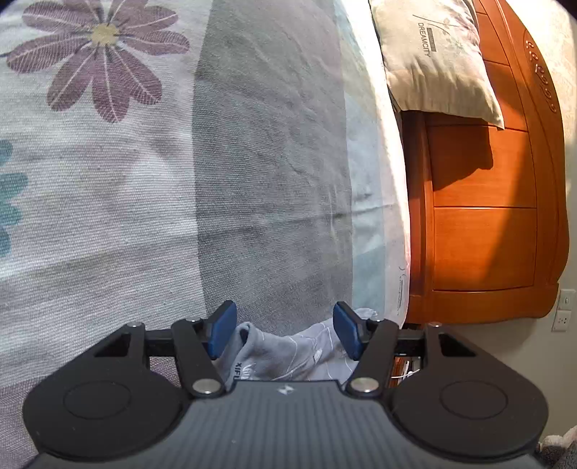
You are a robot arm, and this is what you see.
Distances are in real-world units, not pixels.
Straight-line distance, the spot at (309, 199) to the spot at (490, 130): 78.4 cm.
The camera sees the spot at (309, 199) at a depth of 25.3 cm.
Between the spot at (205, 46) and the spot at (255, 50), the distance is 5.4 cm.
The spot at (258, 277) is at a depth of 19.6 cm.
